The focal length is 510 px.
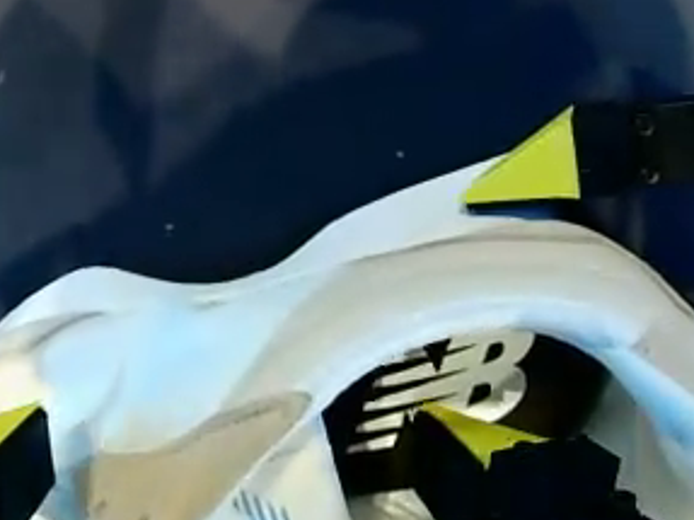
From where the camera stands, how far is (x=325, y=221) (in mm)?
168

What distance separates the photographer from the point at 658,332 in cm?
8.3

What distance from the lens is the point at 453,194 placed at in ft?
0.488

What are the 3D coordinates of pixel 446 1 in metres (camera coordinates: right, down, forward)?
(0.036, -0.082, 0.149)

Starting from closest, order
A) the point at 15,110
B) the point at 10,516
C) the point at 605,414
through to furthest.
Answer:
the point at 10,516 → the point at 605,414 → the point at 15,110

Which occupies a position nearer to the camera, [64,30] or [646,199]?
[64,30]

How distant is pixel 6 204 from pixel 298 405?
0.151m

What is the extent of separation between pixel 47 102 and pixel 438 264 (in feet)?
0.476

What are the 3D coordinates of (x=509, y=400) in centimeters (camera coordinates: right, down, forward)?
(4.8, 4.0, 14.0)

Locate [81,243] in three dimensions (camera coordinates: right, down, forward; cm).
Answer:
(-9.6, -0.5, 16.7)

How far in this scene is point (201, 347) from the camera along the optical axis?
0.351 feet

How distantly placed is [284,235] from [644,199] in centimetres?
13.6

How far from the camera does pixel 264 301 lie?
0.108 metres

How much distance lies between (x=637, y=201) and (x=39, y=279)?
22.9 centimetres

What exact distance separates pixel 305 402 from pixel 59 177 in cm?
13.3

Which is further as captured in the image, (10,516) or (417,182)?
(417,182)

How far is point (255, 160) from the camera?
162 mm

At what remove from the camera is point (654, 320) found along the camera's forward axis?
0.085 metres

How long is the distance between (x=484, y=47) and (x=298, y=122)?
67mm

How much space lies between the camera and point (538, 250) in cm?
10.2

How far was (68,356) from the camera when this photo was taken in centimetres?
12.6

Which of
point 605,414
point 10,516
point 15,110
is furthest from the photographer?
point 15,110
